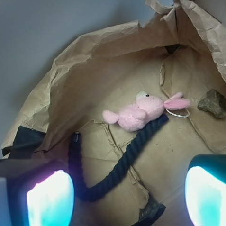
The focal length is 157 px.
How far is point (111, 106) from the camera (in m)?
0.23
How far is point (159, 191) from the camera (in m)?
0.21
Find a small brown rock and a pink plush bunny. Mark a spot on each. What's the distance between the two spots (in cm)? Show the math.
Small brown rock: pixel (215, 103), depth ≈ 18.8 cm
Pink plush bunny: pixel (139, 113), depth ≈ 18.7 cm
Gap across the image ≈ 9.5 cm
Depth gap = 18.8 - 18.7 = 0.1 cm
Total distance = √(gap across the image² + depth gap²) = √(9.5² + 0.1²) = 9.5 cm
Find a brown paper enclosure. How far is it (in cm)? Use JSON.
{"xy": [98, 60], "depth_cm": 19.7}
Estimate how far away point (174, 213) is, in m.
0.20
